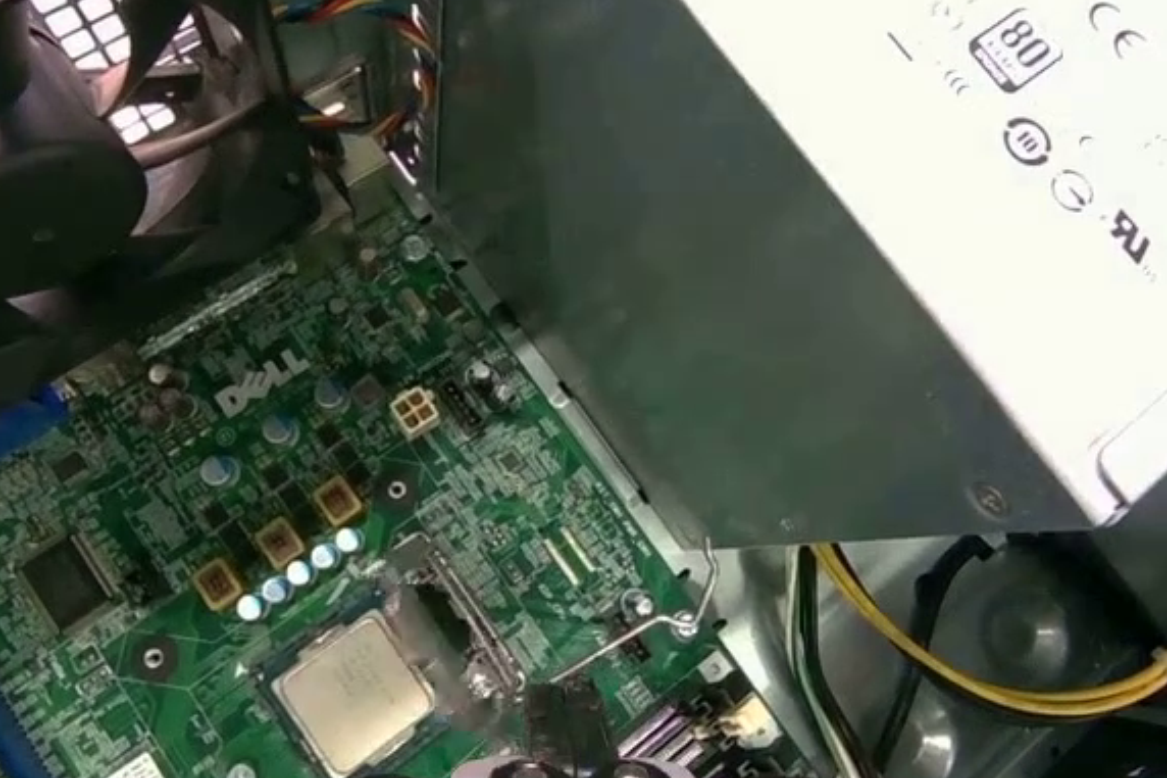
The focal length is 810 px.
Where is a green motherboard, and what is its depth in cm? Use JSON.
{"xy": [337, 423], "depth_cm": 22.6}
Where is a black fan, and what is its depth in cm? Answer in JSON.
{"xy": [23, 235], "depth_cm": 12.8}
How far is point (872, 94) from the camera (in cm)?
10.1
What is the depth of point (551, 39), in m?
0.133
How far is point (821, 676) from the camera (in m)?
0.220
